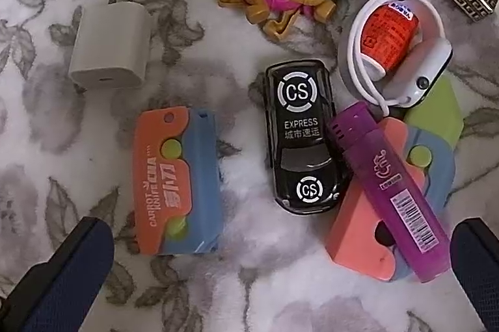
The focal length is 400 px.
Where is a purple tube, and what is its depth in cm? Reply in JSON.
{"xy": [389, 187], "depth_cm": 15.4}
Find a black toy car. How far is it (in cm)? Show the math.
Pixel: (301, 134)
Opposite edges: (291, 61), (316, 214)
Span in the image = √((316 - 291)² + (214 - 61)²) = 155 px
Real span ≈ 7.0 cm
Distance = focal length · real span / span in the image = 400 · 7.0 / 155 = 18.1 cm
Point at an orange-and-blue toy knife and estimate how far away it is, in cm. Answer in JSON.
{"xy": [174, 180], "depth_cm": 17.5}
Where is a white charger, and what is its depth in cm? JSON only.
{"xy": [109, 49], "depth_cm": 19.7}
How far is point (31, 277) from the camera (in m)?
0.07
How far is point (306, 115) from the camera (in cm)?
17.2
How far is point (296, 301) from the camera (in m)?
0.17
